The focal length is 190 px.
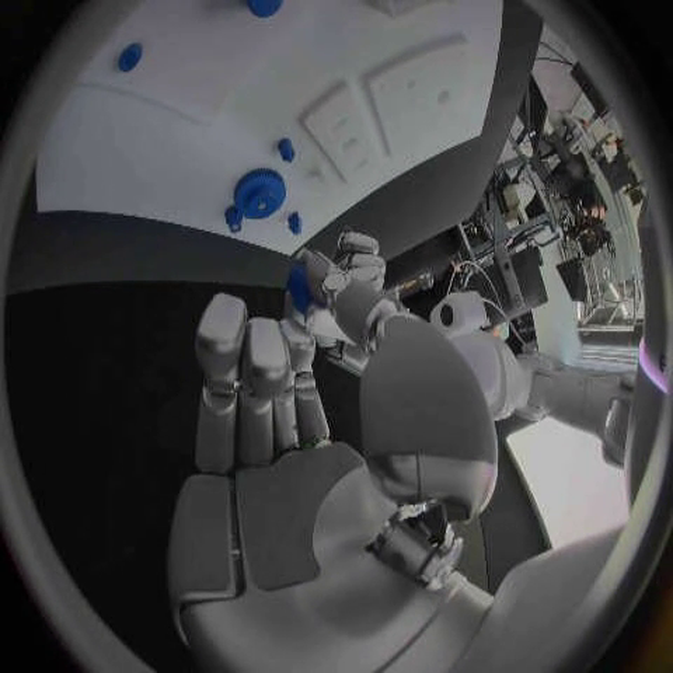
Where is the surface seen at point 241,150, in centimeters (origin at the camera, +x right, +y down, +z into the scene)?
(-8.4, -14.0, 13.4)

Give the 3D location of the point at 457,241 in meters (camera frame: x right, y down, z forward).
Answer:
(1.001, -0.592, 1.228)

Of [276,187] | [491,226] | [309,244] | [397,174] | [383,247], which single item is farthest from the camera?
[491,226]

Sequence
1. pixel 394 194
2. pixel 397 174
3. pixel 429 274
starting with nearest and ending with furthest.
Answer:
pixel 397 174 → pixel 394 194 → pixel 429 274

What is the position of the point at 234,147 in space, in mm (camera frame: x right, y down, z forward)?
(-89, -139, 128)

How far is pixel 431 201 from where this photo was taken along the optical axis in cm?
35.4

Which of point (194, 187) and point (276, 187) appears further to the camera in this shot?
point (276, 187)

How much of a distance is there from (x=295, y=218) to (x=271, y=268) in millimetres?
159

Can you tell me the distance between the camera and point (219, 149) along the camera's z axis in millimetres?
121

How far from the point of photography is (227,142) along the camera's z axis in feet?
0.392

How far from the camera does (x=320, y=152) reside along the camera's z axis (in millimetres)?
173

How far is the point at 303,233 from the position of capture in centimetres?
31.6

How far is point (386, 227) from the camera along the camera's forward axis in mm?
421

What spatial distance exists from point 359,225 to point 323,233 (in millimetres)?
82

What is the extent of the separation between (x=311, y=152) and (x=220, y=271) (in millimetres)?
241

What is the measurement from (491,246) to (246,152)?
1331mm

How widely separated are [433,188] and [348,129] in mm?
258

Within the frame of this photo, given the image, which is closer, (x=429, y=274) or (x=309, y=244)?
(x=309, y=244)

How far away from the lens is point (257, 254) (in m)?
0.318

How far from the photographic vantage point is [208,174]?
0.137 metres

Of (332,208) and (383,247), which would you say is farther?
(383,247)

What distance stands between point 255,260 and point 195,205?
0.570 feet

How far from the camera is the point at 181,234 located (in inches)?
7.27
